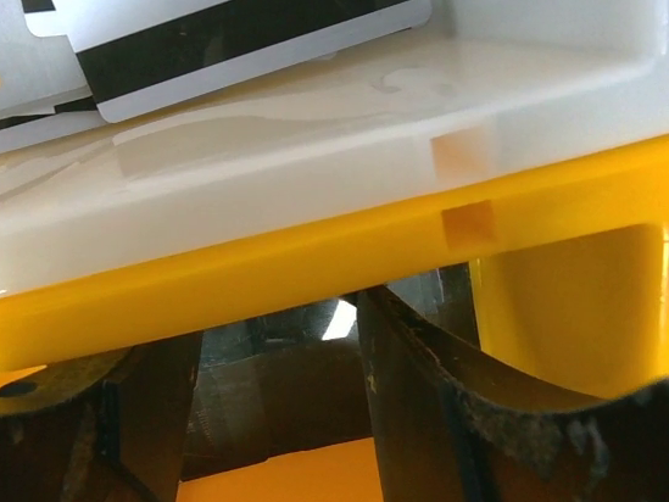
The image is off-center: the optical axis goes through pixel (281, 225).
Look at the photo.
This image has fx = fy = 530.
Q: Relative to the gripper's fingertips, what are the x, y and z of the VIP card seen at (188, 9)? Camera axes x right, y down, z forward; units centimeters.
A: (-2.1, -7.0, -2.4)
